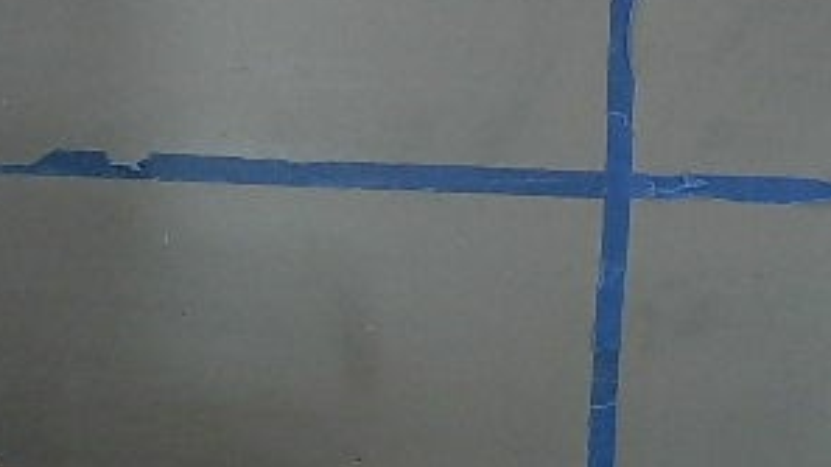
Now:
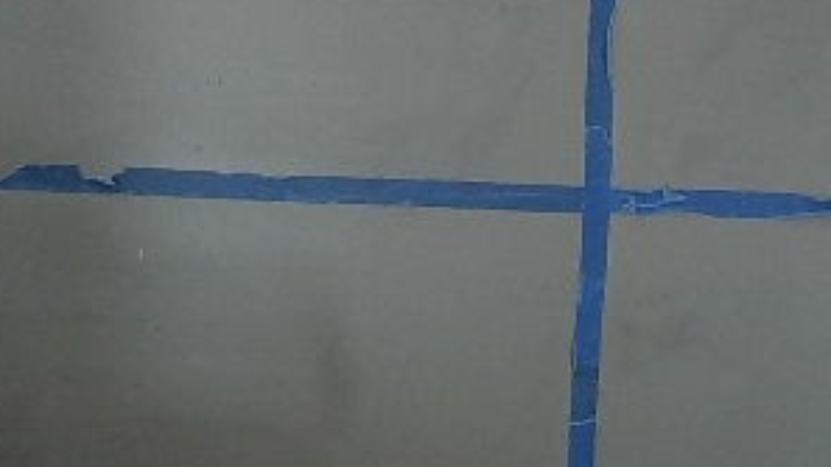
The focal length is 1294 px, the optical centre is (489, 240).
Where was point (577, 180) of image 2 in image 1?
[599, 165]
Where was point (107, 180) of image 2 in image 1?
[134, 165]
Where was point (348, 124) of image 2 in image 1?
[372, 110]
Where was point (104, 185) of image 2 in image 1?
[131, 171]
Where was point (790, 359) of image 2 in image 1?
[809, 342]
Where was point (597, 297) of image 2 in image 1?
[618, 282]
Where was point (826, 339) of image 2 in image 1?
out of view
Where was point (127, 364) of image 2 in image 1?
[152, 348]
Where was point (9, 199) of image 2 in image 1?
[37, 185]
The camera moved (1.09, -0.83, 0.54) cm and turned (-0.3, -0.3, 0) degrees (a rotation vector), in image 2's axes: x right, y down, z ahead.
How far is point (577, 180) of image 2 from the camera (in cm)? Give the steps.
Same point in image 1: (599, 165)
Lens distortion: small
With the camera's turn undone = (599, 165) rotated by (0.3, 0.3, 0) degrees = (606, 158)
Parallax in x = 606 - 577 = 29 px
Pixels from centre = 606 - 489 = 117 px
Depth = (focal length × move right - pixels from centre × move ahead) / parallax = (1294 × 1.09 - 117 × 0.54) / 29 = (1410.46 - 63.18) / 29 = 1347.28 / 29 = 46.5 cm
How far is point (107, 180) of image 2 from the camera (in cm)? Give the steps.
Same point in image 1: (134, 165)
Lens distortion: small
With the camera's turn undone = (134, 165) rotated by (0.3, 0.3, 0) degrees = (141, 158)
Parallax in x = 141 - 107 = 34 px
Pixels from centre = 141 - 489 = -348 px
Depth = (focal length × move right - pixels from centre × move ahead) / parallax = (1294 × 1.09 - (-348) × 0.54) / 34 = (1410.46 - (-187.92)) / 34 = 1598.38 / 34 = 47.0 cm
